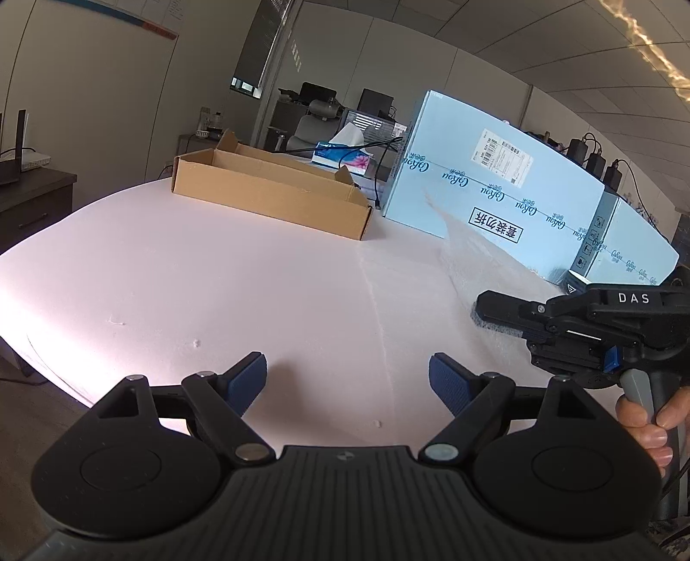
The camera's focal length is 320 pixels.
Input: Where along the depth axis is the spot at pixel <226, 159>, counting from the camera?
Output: 20.1 in
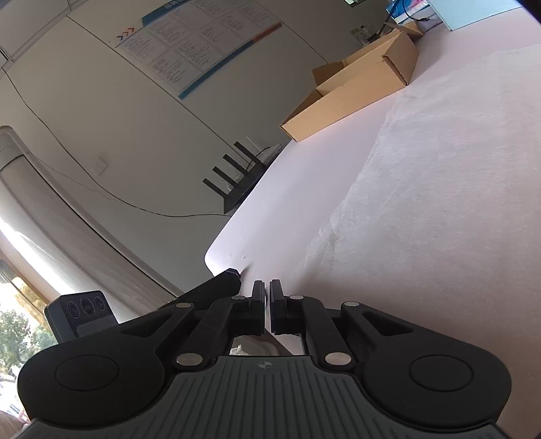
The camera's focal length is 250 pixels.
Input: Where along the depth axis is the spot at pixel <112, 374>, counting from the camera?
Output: 1.7 in
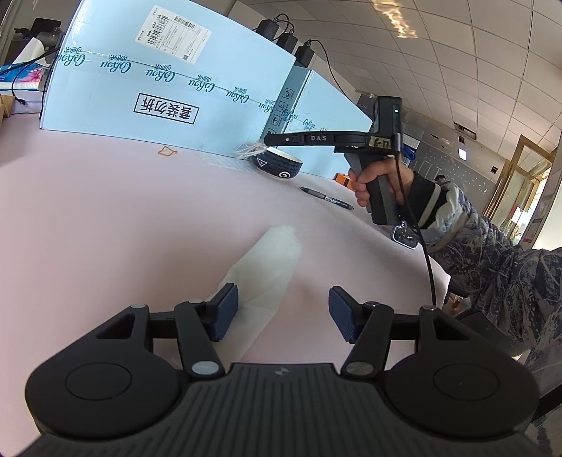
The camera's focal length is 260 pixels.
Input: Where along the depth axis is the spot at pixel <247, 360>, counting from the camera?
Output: 5.0 in
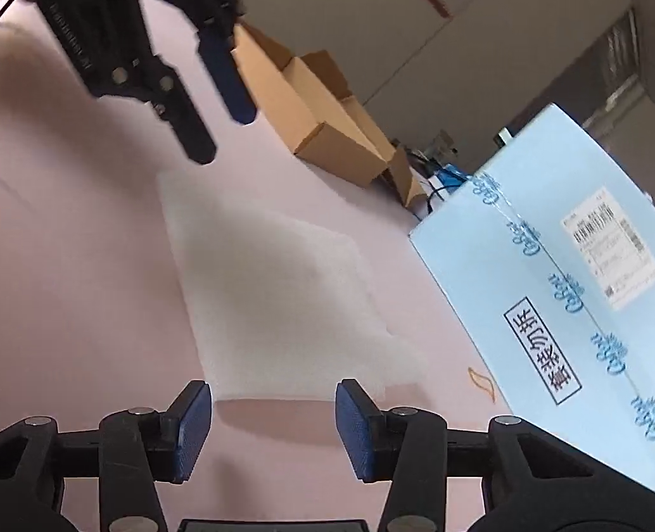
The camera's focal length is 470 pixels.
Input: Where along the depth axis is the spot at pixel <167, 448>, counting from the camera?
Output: 3.5 in
